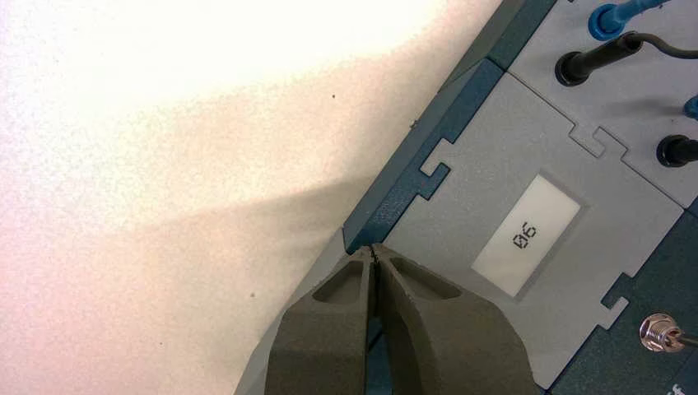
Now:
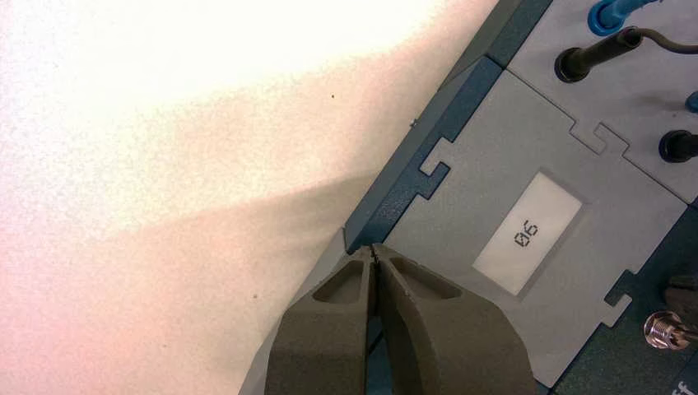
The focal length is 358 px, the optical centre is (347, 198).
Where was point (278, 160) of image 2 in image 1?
[278, 158]
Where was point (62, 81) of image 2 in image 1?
[62, 76]
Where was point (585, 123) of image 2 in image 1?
[585, 127]
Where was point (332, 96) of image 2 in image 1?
[333, 96]
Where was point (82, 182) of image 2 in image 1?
[81, 177]
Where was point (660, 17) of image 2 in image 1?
[660, 23]
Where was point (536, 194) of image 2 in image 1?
[535, 196]
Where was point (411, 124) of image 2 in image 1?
[412, 125]
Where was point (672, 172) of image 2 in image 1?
[669, 176]
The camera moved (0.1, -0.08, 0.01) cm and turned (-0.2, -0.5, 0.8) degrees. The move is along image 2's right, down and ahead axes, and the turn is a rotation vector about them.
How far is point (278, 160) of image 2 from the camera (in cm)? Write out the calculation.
In image 1: (278, 158)
Lens distortion: small
Corrected for the turn = (278, 158) rotated by (0.2, 0.5, -0.8) degrees = (281, 158)
Shift in x = 281 - 278 = 3 px, too small to triangulate
Depth ≈ 15.9 cm
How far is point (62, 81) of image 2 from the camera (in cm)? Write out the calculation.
In image 1: (62, 76)
Lens distortion: small
Corrected for the turn = (62, 76) rotated by (0.2, 0.5, -0.8) degrees = (65, 79)
Shift in x = 65 - 62 = 3 px, too small to triangulate
Depth ≈ 15.2 cm
